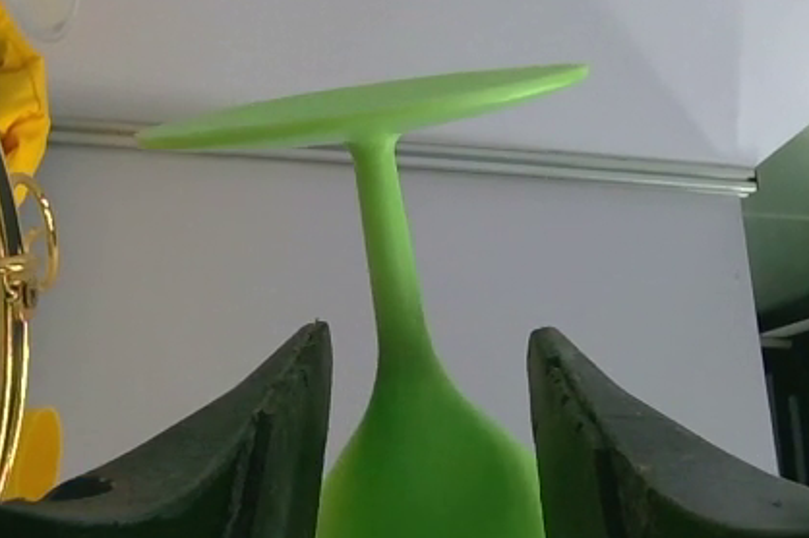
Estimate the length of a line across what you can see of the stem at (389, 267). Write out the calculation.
Physical span ≈ 4.3 cm
Endpoints: (367, 142), (408, 372)
Apparent span = sqrt((408 - 367)^2 + (372 - 142)^2) = 234 px
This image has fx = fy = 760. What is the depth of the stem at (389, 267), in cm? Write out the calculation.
Depth = focal length * physical span / apparent span = 760 * 4.3 / 234 = 14.0 cm
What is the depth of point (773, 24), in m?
0.726
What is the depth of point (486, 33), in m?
0.752
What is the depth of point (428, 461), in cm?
13.7
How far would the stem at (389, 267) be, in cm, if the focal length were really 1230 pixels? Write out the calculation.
Depth = focal length * physical span / apparent span = 1230 * 4.3 / 234 = 22.6 cm
